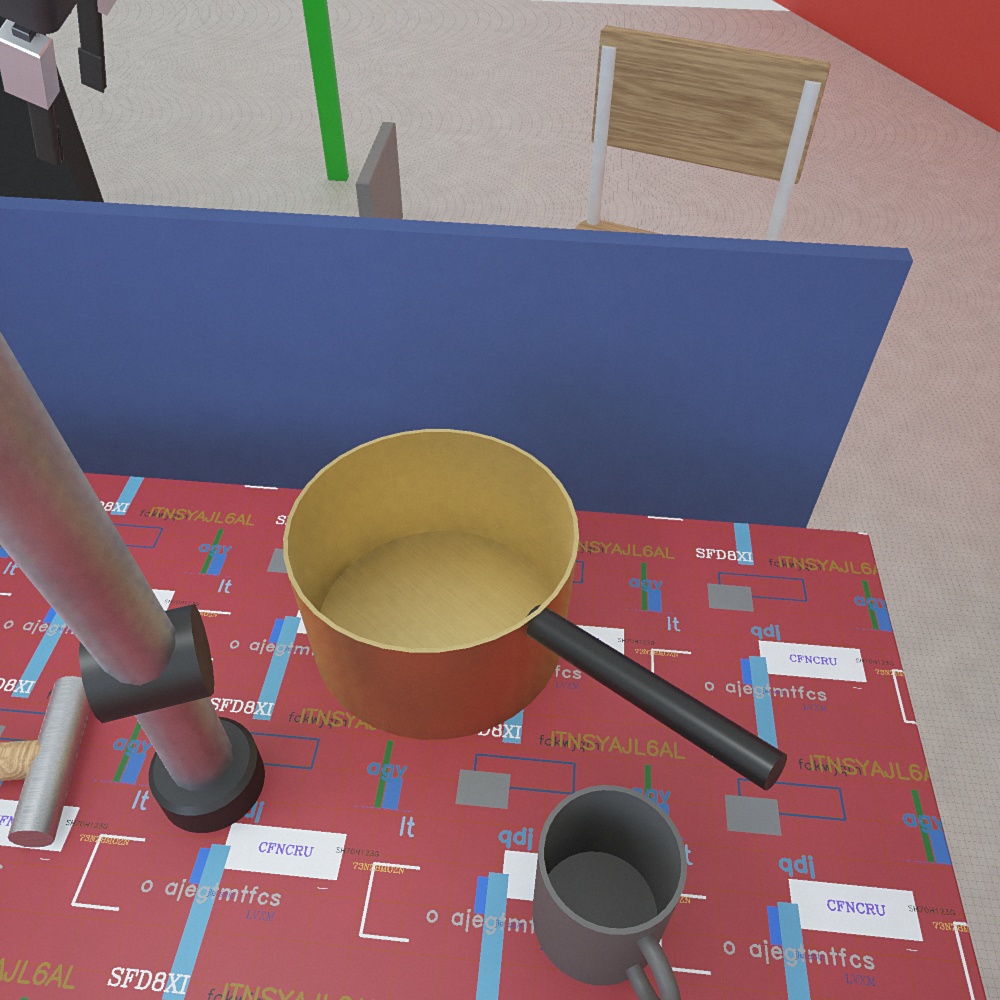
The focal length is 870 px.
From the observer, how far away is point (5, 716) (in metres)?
0.621

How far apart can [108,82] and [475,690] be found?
3805mm

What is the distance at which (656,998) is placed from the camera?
0.473 metres

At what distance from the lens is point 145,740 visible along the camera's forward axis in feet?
1.997

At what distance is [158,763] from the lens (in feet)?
1.837

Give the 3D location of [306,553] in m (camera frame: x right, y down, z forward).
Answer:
(-0.141, 0.039, 0.634)

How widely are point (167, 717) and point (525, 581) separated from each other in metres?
0.305

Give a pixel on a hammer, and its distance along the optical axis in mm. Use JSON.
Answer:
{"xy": [46, 765], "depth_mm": 567}

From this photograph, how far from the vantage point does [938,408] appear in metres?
2.187

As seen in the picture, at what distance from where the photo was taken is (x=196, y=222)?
0.760 meters

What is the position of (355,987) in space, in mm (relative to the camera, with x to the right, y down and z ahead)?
(-84, 282, 504)

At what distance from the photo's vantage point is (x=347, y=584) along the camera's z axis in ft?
2.291

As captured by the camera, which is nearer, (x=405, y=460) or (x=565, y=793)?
(x=565, y=793)

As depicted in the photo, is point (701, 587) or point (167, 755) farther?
point (701, 587)

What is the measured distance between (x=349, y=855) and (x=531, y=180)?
9.100 feet

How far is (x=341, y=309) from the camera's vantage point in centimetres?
81.2

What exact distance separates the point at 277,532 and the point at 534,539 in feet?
0.729

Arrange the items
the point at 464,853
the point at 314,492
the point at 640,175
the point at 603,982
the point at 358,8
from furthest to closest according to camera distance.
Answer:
the point at 358,8 → the point at 640,175 → the point at 314,492 → the point at 464,853 → the point at 603,982
